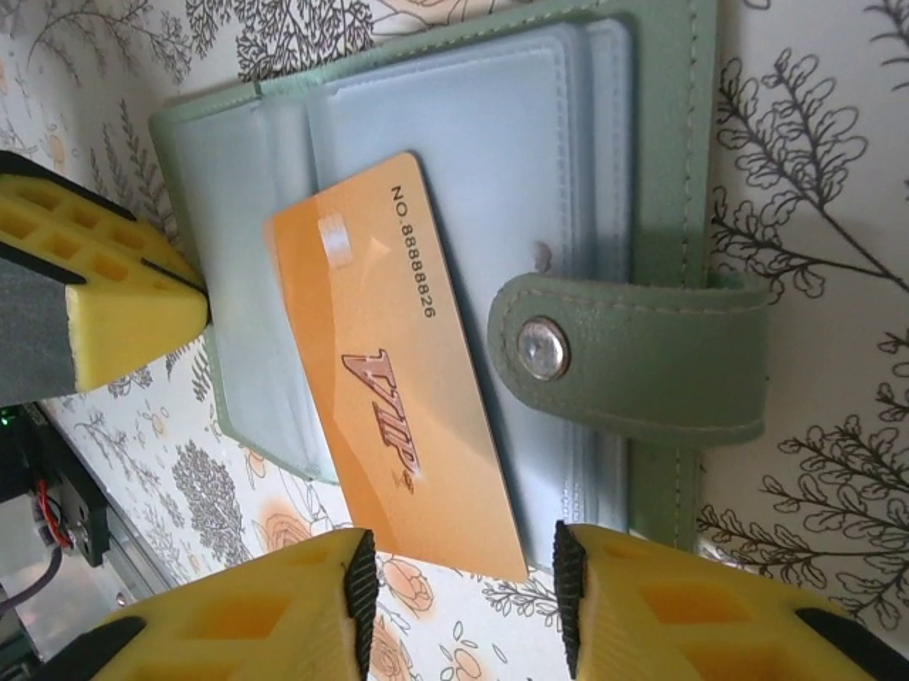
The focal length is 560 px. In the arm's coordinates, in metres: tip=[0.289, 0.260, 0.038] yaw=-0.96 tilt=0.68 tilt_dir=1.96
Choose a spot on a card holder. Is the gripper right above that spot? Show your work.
Card holder: at (428, 126)
Spot straight below the gripper: (530, 495)
Offset right in the picture ≈ -0.021 m
Offset up in the picture ≈ 0.069 m
Picture right, in the arm's axes = (cos(yaw), sin(yaw)) = (cos(-0.96), sin(-0.96)) = (0.574, -0.819)
Picture up, in the arm's axes = (-sin(yaw), cos(yaw)) = (0.819, 0.574)
Move = offset right · picture right + offset up · picture up = -0.021 · (0.574, -0.819) + 0.069 · (0.819, 0.574) = (0.044, 0.057) m
New position = tip + move = (0.289, 0.260) + (0.044, 0.057) = (0.333, 0.317) m
Distance to move = √(0.044² + 0.057²) = 0.072 m
Lined up (within 0.02 m)? 0.072 ≥ 0.02, so no
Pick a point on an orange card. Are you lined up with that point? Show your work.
Orange card: at (406, 385)
Spot straight below the gripper: (530, 495)
Offset right in the picture ≈ -0.027 m
Offset up in the picture ≈ 0.019 m
Picture right, in the arm's axes = (cos(yaw), sin(yaw)) = (cos(-0.96), sin(-0.96)) = (0.574, -0.819)
Picture up, in the arm's axes = (-sin(yaw), cos(yaw)) = (0.819, 0.574)
Move = offset right · picture right + offset up · picture up = -0.027 · (0.574, -0.819) + 0.019 · (0.819, 0.574) = (0.000, 0.033) m
New position = tip + move = (0.289, 0.260) + (0.000, 0.033) = (0.289, 0.293) m
Distance to move = √(0.000² + 0.033²) = 0.033 m
Lined up (within 0.02 m)? 0.033 ≥ 0.02, so no
